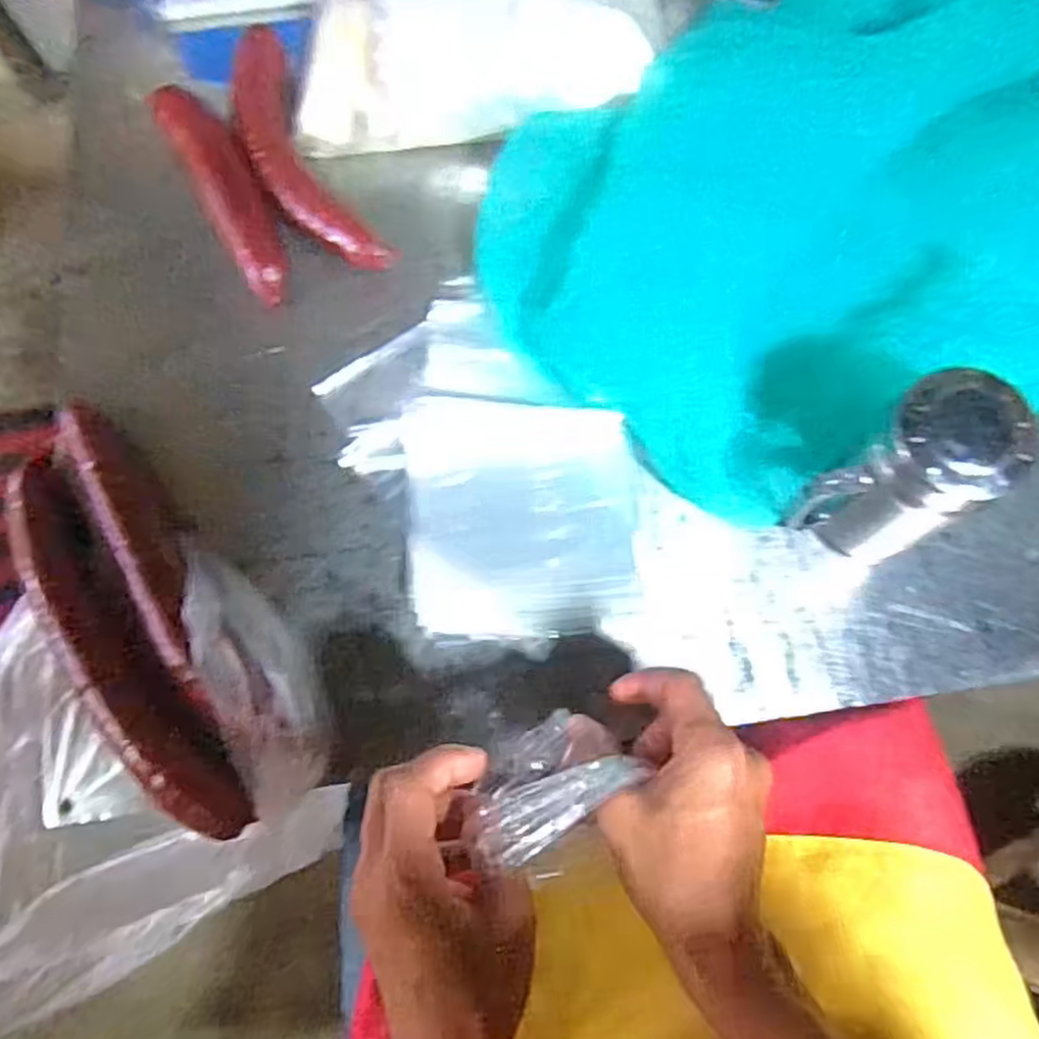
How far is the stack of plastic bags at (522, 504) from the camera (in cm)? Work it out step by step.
Edges: (520, 404), (520, 640)
Real size ≈ 16.4 cm
Size in pixels = 640 - 404 = 236 px
Focal length ≈ 760 px
Distance from the camera = focal length × real size / size in pixels = 760 × 16.4 / 236 = 52.8 cm
